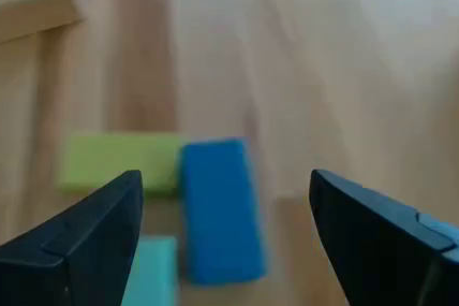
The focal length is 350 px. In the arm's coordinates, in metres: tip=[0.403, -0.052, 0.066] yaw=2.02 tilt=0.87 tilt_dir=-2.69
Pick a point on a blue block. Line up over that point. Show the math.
Blue block: pixel (225, 253)
Where the gripper would land: (224, 218)
Offset right in the picture ≈ 0.000 m
Offset up in the picture ≈ -0.014 m
Picture right, in the arm's axes = (cos(yaw), sin(yaw)) = (cos(2.02), sin(2.02)) = (-0.434, 0.901)
Picture up, in the arm's axes = (-sin(yaw), cos(yaw)) = (-0.901, -0.434)
Move = offset right × picture right + offset up × picture up = 0.000 × (-0.434, 0.901) + (-0.014) × (-0.901, -0.434) = (0.013, 0.006) m
Target = tip + move = (0.403, -0.052) + (0.013, 0.006) = (0.416, -0.046) m
Length of the move = √(0.013² + 0.006²) = 0.014 m
Lined up before moving (within 0.02 m)? 0.014 < 0.02, so yes
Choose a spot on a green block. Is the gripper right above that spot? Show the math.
Green block: pixel (103, 155)
Where the gripper would land: (224, 218)
Offset right in the picture ≈ -0.060 m
Offset up in the picture ≈ 0.035 m
Picture right, in the arm's axes = (cos(yaw), sin(yaw)) = (cos(2.02), sin(2.02)) = (-0.434, 0.901)
Picture up, in the arm's axes = (-sin(yaw), cos(yaw)) = (-0.901, -0.434)
Move = offset right × picture right + offset up × picture up = -0.060 × (-0.434, 0.901) + 0.035 × (-0.901, -0.434) = (-0.005, -0.069) m
Target = tip + move = (0.403, -0.052) + (-0.005, -0.069) = (0.398, -0.121) m
Length of the move = √((-0.005)² + (-0.069)²) = 0.069 m
Lined up (within 0.02 m)? 0.069 ≥ 0.02, so no
